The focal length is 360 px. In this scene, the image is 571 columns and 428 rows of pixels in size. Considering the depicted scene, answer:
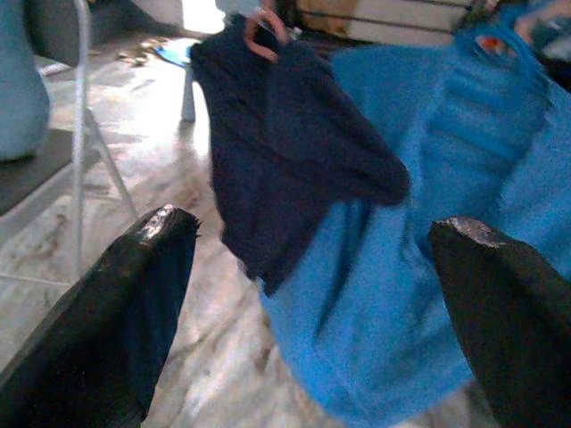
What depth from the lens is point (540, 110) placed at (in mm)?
322

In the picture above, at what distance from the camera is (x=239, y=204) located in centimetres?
45.6

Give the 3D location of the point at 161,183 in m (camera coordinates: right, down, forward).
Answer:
(-0.468, -0.099, 1.345)

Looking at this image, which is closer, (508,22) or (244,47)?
(508,22)

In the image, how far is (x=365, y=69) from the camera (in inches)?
16.63

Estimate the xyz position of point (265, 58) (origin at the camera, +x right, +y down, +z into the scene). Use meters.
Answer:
(-0.021, -0.152, 0.361)

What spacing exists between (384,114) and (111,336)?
0.40 metres

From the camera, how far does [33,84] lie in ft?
2.19

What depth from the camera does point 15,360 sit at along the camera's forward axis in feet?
0.18

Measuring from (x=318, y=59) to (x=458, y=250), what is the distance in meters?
0.25

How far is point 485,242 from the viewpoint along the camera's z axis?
78 millimetres

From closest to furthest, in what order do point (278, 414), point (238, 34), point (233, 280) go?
point (238, 34) → point (278, 414) → point (233, 280)

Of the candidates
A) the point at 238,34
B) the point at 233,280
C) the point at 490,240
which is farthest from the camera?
the point at 233,280

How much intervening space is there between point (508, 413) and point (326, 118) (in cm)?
24.9

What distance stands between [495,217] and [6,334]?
105.2cm

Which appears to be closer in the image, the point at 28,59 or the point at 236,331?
the point at 28,59

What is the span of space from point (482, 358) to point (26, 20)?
88.3 cm

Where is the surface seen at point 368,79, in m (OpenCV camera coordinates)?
(0.095, -0.152, 0.422)

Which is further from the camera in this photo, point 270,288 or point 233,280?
point 233,280

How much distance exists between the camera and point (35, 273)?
992 mm

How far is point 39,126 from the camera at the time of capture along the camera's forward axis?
694 millimetres

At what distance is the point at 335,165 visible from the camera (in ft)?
0.99

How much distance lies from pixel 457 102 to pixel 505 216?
123 mm
